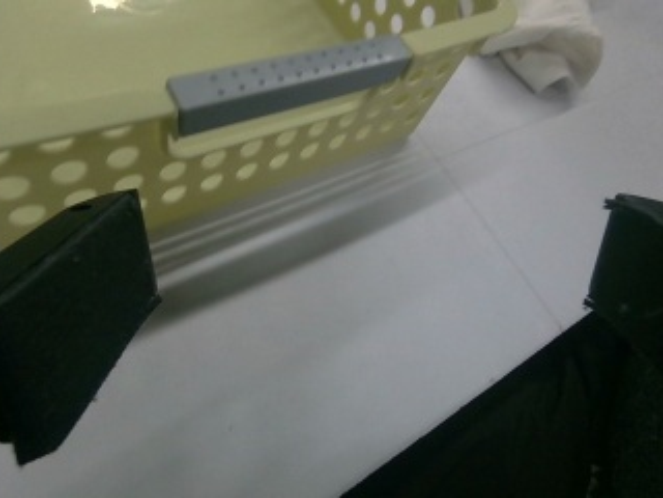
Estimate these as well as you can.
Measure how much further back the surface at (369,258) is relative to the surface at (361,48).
Approx. 2.4in
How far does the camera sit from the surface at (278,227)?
Approx. 7.7in
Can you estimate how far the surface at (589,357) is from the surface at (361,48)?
Approx. 6.9in
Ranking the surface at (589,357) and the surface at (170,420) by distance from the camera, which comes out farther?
The surface at (589,357)
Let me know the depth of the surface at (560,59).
Approx. 10.8in
